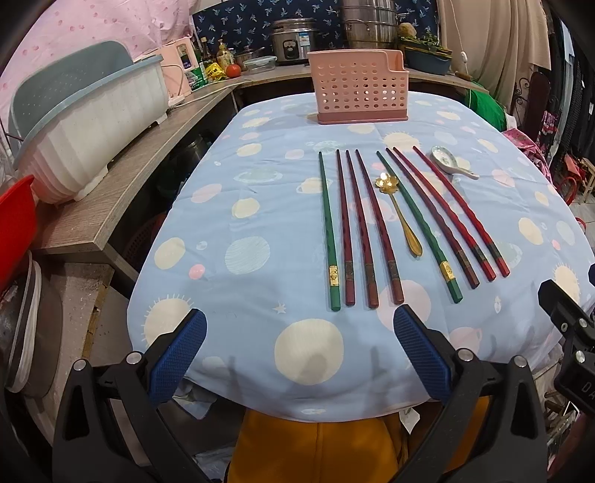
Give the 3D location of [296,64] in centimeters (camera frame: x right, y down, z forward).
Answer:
(-0.6, -86.1, 87.0)

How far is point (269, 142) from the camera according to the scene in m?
0.380

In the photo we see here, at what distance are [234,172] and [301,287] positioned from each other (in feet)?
0.730

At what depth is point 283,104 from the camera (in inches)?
20.83

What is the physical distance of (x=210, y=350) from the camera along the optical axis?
6.54 inches

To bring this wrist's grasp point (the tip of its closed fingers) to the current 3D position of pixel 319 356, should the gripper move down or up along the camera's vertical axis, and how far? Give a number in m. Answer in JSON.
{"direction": "down", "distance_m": 0.051}

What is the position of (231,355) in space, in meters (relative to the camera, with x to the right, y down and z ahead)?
(-0.054, 0.093, 0.162)

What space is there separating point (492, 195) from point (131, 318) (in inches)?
18.57

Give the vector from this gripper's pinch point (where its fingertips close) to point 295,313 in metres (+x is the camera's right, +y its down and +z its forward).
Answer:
(-0.002, 0.024, 0.049)

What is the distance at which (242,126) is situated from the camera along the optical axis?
1.511 feet

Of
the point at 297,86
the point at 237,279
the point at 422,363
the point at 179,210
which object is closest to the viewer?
the point at 422,363

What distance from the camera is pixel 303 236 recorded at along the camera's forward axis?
0.230 m

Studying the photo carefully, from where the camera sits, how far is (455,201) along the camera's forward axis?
22.8cm

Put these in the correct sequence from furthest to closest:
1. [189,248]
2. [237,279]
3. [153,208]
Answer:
[153,208]
[189,248]
[237,279]

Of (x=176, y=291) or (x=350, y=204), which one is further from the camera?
(x=350, y=204)

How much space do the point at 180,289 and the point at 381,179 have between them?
0.851 ft

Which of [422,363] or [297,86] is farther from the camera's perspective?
[297,86]

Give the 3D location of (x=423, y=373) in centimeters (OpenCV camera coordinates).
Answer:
(5.3, 5.6, 7.5)

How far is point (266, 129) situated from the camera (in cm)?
42.5

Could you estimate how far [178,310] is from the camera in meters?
0.195

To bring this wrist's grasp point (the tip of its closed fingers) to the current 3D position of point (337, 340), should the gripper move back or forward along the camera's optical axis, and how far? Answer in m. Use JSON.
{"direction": "forward", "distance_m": 0.029}

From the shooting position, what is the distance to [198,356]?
0.535 feet

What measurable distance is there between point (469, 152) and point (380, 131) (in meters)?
0.165

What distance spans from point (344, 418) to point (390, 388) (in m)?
0.039

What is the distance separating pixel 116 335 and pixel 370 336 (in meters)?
0.339

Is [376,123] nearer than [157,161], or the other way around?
[157,161]

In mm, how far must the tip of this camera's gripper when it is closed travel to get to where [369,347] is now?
73
